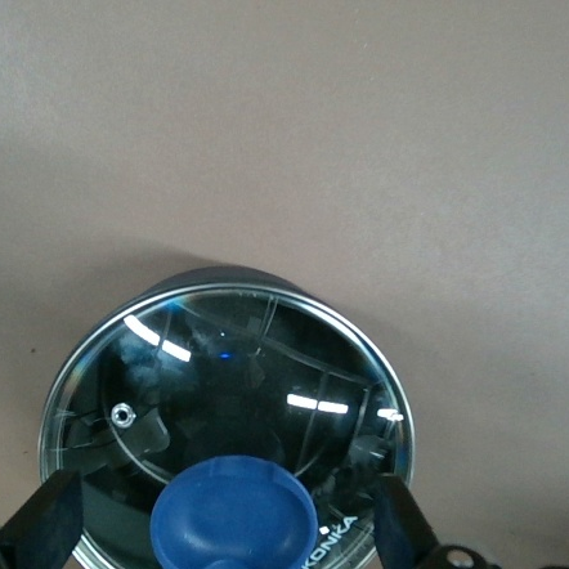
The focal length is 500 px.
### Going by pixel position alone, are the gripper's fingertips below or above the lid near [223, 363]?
below

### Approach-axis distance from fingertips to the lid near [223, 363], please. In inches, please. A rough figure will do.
2 inches

